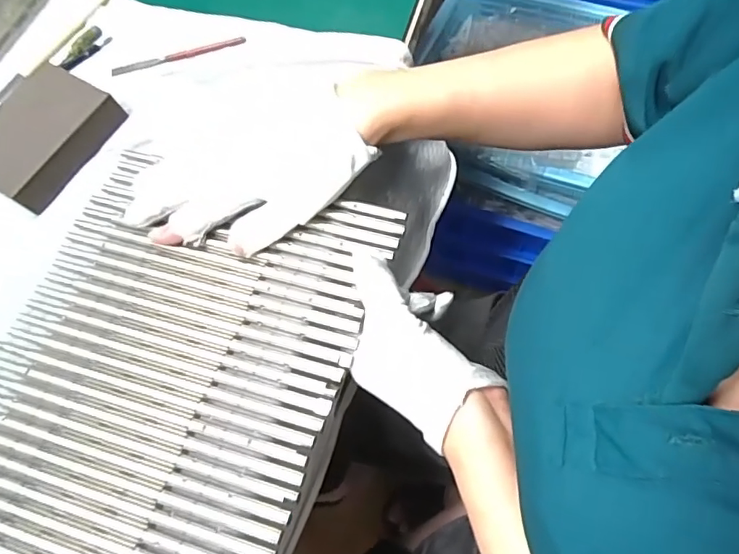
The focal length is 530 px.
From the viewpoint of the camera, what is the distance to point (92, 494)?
0.309 metres

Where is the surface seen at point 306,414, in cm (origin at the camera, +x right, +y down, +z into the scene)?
(-3.6, 7.9, 31.1)

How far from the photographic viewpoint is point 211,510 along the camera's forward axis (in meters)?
0.300

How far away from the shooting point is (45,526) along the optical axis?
0.307 meters

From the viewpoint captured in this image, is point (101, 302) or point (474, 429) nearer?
point (474, 429)

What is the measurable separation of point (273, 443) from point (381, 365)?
7.5 centimetres

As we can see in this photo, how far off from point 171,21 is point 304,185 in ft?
0.687

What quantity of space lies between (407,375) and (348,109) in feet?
0.545

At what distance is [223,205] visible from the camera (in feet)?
1.149

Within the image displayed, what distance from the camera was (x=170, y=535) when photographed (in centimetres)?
29.7

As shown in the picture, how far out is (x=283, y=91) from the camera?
1.296 feet

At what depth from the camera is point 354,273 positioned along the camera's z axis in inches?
13.31

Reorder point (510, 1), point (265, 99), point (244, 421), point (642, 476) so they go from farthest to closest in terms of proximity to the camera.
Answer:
point (510, 1)
point (265, 99)
point (244, 421)
point (642, 476)

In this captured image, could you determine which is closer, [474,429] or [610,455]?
[610,455]

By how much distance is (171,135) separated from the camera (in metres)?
0.400

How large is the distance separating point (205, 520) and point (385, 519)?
0.553 meters

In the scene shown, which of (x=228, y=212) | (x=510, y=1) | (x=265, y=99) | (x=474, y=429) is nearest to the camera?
(x=474, y=429)

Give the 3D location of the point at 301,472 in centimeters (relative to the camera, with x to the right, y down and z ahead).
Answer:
(-3.7, 10.8, 29.9)

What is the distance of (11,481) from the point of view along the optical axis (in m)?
0.321

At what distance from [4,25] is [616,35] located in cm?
46.1

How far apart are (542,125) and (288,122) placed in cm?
17.6

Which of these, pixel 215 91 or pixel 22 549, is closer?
pixel 22 549

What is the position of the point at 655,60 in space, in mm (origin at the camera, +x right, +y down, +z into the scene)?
(157, -119, 279)
